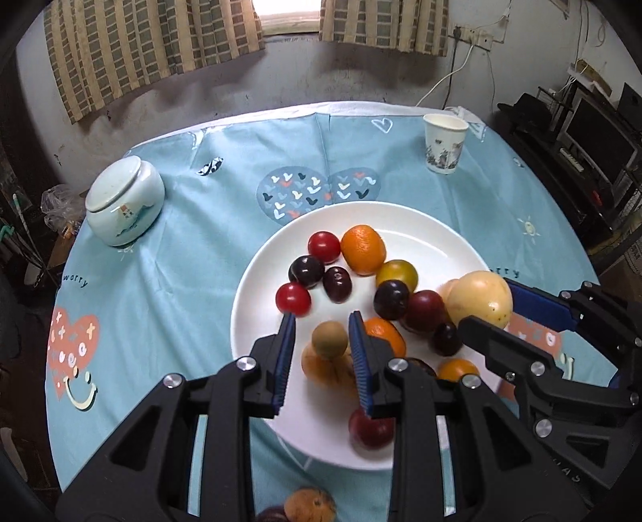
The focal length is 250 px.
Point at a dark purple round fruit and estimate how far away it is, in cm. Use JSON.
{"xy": [393, 294], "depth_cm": 18.1}
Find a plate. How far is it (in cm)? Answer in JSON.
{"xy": [313, 417], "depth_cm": 16.7}
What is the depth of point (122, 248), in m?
0.273
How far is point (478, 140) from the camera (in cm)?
39.5
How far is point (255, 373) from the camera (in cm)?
7.3
